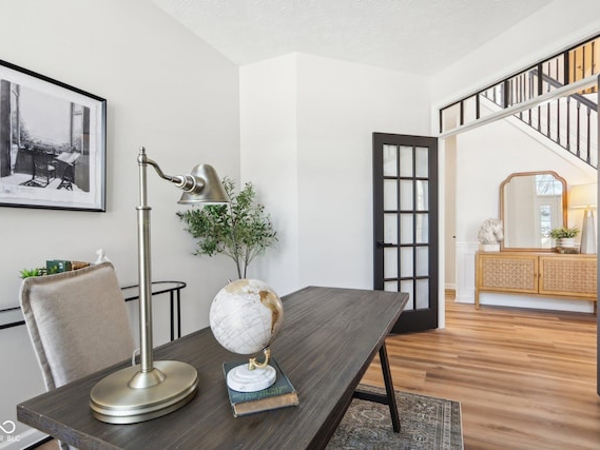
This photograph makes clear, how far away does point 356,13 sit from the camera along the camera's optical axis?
265 centimetres

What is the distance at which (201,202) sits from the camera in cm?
85

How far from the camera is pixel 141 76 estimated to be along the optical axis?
2454 millimetres

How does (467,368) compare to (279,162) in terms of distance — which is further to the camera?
(279,162)

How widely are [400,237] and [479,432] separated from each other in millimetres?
1953

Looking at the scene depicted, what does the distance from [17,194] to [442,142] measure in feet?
11.7

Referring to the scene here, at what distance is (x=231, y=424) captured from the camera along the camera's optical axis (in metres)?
0.73

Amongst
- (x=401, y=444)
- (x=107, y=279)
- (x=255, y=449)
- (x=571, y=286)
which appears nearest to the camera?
(x=255, y=449)

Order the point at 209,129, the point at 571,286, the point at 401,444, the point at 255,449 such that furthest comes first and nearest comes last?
the point at 571,286 → the point at 209,129 → the point at 401,444 → the point at 255,449

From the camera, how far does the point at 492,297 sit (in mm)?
4655

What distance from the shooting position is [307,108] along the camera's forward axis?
3263 millimetres

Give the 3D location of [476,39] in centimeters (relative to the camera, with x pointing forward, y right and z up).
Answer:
(300, 154, 162)

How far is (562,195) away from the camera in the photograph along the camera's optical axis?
14.5ft

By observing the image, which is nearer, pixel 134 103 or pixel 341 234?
pixel 134 103

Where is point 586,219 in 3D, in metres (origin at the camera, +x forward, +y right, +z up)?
(4.11, 3.47, 0.06)

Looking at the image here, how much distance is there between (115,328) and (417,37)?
3089 mm

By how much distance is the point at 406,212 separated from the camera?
11.7 feet

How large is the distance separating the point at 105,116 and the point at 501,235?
4618 mm

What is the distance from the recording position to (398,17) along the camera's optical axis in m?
2.69

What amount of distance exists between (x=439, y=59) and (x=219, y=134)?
7.32 feet

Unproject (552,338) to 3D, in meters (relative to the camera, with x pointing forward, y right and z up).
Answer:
(3.35, 2.48, -1.12)

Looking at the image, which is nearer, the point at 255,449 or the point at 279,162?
the point at 255,449

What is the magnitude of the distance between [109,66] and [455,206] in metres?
4.74
